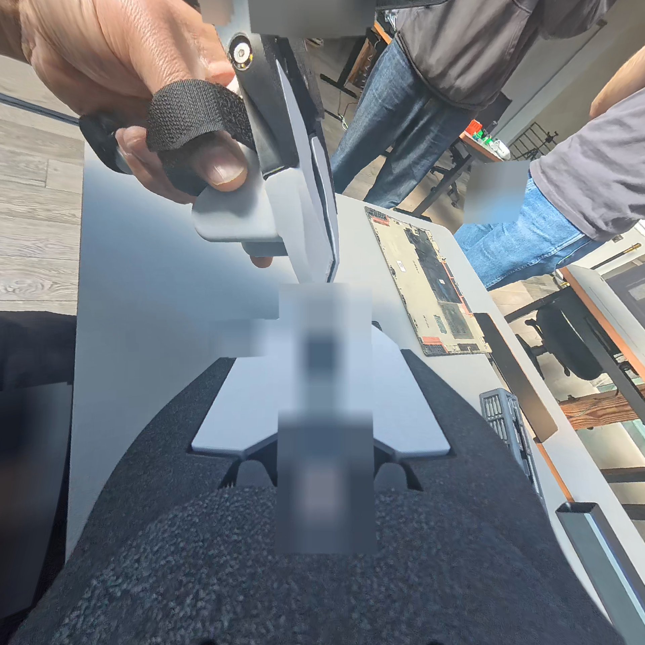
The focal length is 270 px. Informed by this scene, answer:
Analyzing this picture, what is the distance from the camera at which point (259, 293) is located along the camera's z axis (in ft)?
1.029

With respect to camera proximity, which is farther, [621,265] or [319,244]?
[621,265]

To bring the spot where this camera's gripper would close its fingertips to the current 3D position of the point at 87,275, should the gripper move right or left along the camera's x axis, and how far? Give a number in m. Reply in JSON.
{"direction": "left", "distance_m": 0.200}

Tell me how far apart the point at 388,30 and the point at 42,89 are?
104.96 inches

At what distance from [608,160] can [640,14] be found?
7.031 m

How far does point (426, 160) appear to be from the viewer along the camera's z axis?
112.6 cm

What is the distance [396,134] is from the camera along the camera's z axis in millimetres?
1078

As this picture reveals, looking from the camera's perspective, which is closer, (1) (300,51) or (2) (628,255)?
(1) (300,51)

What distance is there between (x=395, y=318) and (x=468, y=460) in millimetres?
372

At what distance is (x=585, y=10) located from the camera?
68.6cm

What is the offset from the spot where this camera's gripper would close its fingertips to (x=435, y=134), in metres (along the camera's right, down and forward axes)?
(0.436, -0.716, 0.898)

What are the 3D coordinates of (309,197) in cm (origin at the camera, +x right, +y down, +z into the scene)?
(-0.5, -5.0, 10.8)

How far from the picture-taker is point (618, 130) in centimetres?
63.4

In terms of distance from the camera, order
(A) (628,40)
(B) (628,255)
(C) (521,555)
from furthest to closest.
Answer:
(A) (628,40) > (B) (628,255) > (C) (521,555)

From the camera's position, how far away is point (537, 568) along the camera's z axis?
0.046m

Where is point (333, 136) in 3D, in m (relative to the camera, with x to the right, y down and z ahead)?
(0.107, -1.826, 2.653)

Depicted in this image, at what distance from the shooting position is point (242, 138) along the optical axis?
10.3 centimetres

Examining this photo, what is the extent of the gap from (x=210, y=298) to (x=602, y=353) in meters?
1.834

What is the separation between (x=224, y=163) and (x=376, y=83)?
121.8cm

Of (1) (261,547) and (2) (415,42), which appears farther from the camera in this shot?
(2) (415,42)

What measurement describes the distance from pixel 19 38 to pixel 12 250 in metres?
1.112

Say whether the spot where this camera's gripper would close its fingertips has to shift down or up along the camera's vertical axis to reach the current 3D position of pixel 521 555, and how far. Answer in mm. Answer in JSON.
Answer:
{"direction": "down", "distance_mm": 47}

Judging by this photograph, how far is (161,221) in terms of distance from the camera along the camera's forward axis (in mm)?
294

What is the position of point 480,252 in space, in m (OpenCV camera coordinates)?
(0.516, -0.228, 0.883)

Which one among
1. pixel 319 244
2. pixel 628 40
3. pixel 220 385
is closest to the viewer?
pixel 220 385

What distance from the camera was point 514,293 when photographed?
10.154 feet

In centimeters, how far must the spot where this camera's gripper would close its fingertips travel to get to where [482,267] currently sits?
92.3
